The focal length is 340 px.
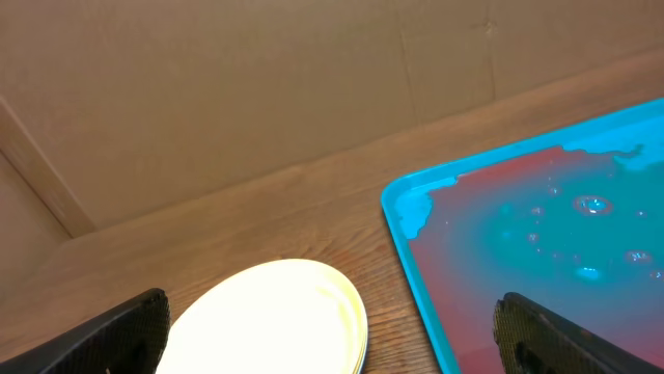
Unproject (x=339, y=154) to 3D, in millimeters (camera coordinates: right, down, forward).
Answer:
(10, -61, 614)

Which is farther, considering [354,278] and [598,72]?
[598,72]

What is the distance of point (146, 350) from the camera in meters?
0.08

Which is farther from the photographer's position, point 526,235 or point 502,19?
point 502,19

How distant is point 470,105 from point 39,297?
0.77 metres

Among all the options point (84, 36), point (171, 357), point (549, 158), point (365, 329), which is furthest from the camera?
point (84, 36)

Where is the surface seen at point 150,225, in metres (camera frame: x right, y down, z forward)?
(-0.327, 0.067, 0.598)

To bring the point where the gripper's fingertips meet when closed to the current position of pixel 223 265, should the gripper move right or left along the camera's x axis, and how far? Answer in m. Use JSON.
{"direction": "left", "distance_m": 0.139}

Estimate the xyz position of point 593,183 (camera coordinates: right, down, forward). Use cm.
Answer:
(26.9, -0.5, 34.5)

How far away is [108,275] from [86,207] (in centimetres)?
24.1

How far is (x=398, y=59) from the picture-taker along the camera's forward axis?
57.2cm

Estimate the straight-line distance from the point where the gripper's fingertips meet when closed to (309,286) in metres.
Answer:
0.24

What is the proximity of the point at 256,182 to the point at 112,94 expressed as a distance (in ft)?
0.92

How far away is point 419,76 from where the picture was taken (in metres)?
0.59

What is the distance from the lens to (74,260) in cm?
57.3

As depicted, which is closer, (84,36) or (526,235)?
(526,235)

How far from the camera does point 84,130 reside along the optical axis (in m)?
0.59

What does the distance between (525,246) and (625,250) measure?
70 mm

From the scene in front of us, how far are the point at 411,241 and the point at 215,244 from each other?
0.28 m

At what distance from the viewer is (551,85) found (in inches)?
22.98

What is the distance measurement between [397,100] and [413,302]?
0.41 meters

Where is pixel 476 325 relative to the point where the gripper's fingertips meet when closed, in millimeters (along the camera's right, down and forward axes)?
(109, 70, 158)

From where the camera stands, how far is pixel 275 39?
0.54 m

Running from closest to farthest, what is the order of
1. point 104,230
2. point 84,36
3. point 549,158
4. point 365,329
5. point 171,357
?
point 365,329, point 171,357, point 549,158, point 84,36, point 104,230

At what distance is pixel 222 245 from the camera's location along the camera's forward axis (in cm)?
46.9

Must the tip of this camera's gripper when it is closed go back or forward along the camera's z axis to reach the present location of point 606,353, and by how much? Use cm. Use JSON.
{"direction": "back", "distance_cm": 3.4}

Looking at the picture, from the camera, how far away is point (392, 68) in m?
0.58
